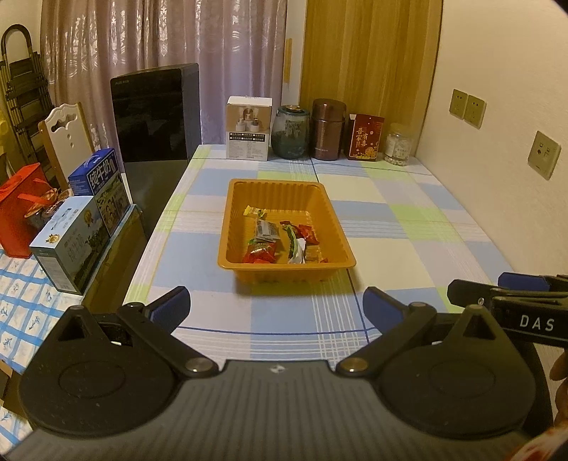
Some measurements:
The spot at (214, 49) is farther from the camera than the spot at (340, 292) by 93.2 centimetres.
The 3D distance between the spot at (501, 195) and the spot at (130, 146) comes to 131.2 centimetres.
The depth at the spot at (192, 6) is 116.2 centimetres.
Comparing the spot at (130, 146) with the spot at (85, 72), the nearer to the camera is the spot at (130, 146).
The estimated depth of the spot at (501, 195) from the camera is 52.3 centimetres.
